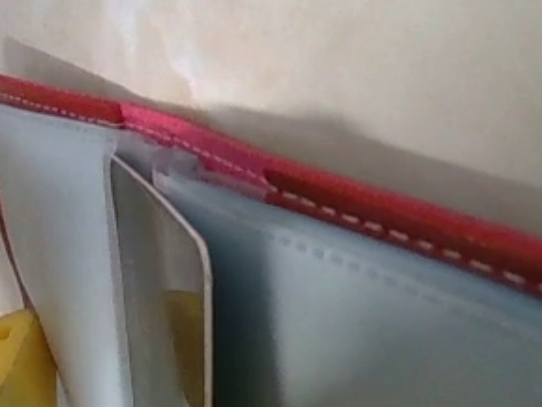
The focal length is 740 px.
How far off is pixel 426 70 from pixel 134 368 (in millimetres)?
77

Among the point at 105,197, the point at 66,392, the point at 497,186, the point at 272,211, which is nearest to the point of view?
the point at 497,186

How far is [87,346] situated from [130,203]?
0.131ft

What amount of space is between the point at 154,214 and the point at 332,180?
35 millimetres

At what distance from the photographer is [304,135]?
0.276 feet

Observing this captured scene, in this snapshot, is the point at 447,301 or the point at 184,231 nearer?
the point at 447,301

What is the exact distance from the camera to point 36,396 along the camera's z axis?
14.2 cm

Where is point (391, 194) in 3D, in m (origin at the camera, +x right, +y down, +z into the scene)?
(0.012, -0.001, 0.074)

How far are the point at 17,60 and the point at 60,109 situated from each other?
0.092 feet

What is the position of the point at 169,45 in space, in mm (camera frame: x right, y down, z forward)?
(-14, -22, 104)

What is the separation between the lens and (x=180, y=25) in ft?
0.331

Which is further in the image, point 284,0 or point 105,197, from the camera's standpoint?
point 105,197

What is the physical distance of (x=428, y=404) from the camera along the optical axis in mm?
69

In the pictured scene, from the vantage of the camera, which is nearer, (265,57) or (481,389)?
(481,389)

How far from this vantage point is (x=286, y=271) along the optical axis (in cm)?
8.2

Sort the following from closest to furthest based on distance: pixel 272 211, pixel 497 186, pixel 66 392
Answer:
pixel 497 186 < pixel 272 211 < pixel 66 392

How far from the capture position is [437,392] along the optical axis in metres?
0.068

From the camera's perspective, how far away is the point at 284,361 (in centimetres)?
8.5

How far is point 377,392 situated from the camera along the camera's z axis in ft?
0.244

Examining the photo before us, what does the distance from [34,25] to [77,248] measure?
1.79 inches

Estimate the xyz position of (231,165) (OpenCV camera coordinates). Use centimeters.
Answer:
(-0.5, -0.5, 9.4)

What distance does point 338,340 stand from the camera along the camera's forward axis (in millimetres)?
77
